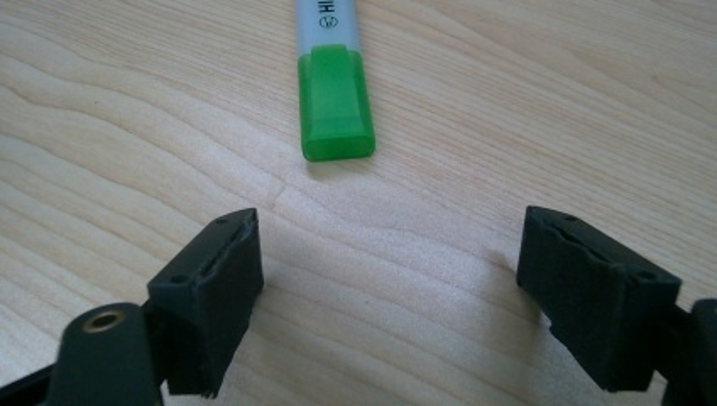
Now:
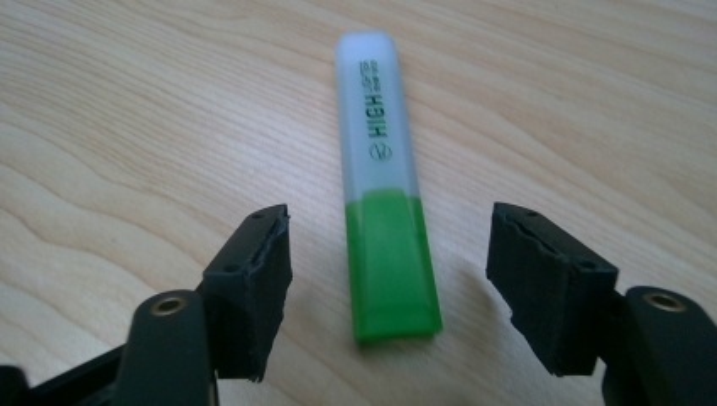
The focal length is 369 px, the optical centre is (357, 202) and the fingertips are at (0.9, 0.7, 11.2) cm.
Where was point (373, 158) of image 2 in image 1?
[322, 26]
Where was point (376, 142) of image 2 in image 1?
[324, 16]
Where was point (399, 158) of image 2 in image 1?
[345, 25]
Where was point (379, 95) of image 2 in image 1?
out of view
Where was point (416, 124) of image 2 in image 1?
[364, 17]
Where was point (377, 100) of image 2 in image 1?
out of view
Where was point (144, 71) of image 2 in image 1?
out of view
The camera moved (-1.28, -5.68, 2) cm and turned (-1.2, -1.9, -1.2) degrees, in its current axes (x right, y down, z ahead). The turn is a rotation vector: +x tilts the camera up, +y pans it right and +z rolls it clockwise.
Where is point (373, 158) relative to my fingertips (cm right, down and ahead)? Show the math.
Match in image 1: (322, 26)
Lens distortion: small
Without the rotation = (322, 26) rotated by (1.2, 1.9, 1.2) degrees = (338, 16)
Shift in y = 16 - 158 = -142 px
Pixels from centre = 16 - 202 = -186 px
Depth = (focal length × move down - pixels from centre × move ahead) / shift = (369 × (-5.68) - (-186) × 2) / (-142) = (-2095.92 - (-372)) / (-142) = -1723.92 / (-142) = 12.1 cm
Right of the camera = (x - centre x) × depth / focal length = (373 - 357) × 12.1 / 369 = 0.5 cm
Down from the camera = (y - centre y) × depth / focal length = (158 - 202) × 12.1 / 369 = -1.4 cm
From the fingertips = (right, down, depth) - fingertips = (0.5, -1.4, 12.1) - (0.9, 0.7, 11.2) = (-0.4, -2.1, 0.9) cm
Between the fingers? no
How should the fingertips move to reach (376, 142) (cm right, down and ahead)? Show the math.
Match in image 1: (324, 16)
Lens distortion: small
Without the rotation = (324, 16) rotated by (1.2, 1.9, 1.2) degrees = (340, 6)
Shift in y = 6 - 142 = -136 px
Pixels from centre = 6 - 202 = -196 px
Depth = (focal length × move down - pixels from centre × move ahead) / shift = (369 × (-5.68) - (-196) × 2) / (-136) = (-2095.92 - (-392)) / (-136) = -1703.92 / (-136) = 12.5 cm
Right of the camera = (x - centre x) × depth / focal length = (376 - 357) × 12.5 / 369 = 0.6 cm
Down from the camera = (y - centre y) × depth / focal length = (142 - 202) × 12.5 / 369 = -2.0 cm
From the fingertips = (right, down, depth) - fingertips = (0.6, -2.0, 12.5) - (0.9, 0.7, 11.2) = (-0.3, -2.7, 1.3) cm
Between the fingers? no
